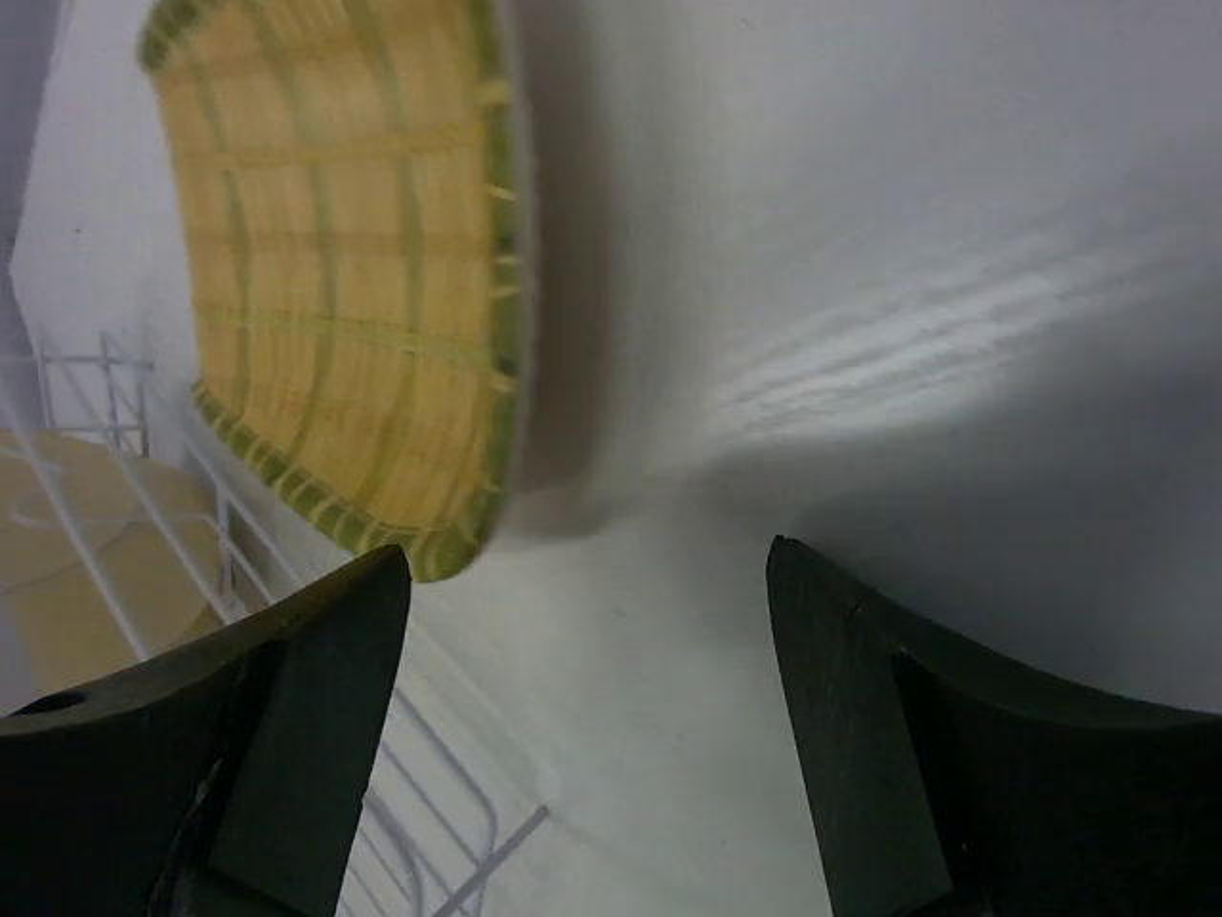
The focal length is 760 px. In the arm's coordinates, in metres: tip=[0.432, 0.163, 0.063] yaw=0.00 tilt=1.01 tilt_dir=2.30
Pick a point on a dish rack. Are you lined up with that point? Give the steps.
Dish rack: at (440, 830)
Spot straight below the gripper: (678, 535)
Error right in the image: about -0.123 m
Error up in the image: about -0.142 m
Image right, in the arm's axes = (cos(yaw), sin(yaw)) = (cos(0.00), sin(0.00)) = (1.000, 0.000)
Image up, in the arm's axes = (-sin(yaw), cos(yaw)) = (0.000, 1.000)
Move = error right * image right + error up * image up = -0.123 * (1.000, 0.000) + (-0.142) * (0.000, 1.000) = (-0.123, -0.142) m
Target = tip + move = (0.432, 0.163) + (-0.123, -0.142) = (0.309, 0.021) m
Distance to move = sqrt((-0.123)^2 + (-0.142)^2) = 0.188 m
Lined up (within 0.02 m)? 0.188 >= 0.02, so no
